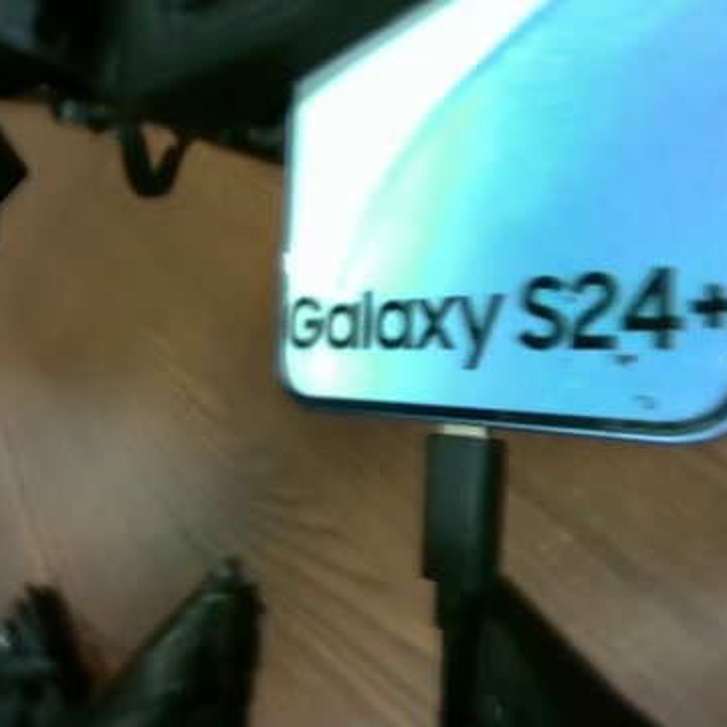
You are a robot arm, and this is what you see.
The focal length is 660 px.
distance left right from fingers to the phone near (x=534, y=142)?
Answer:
20 millimeters to the right
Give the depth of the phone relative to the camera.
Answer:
About 81 millimeters
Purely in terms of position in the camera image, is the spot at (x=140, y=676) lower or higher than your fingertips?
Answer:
Lower
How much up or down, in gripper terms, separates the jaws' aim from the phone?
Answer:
62 millimeters up
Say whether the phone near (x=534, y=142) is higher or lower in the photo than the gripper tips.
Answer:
Higher
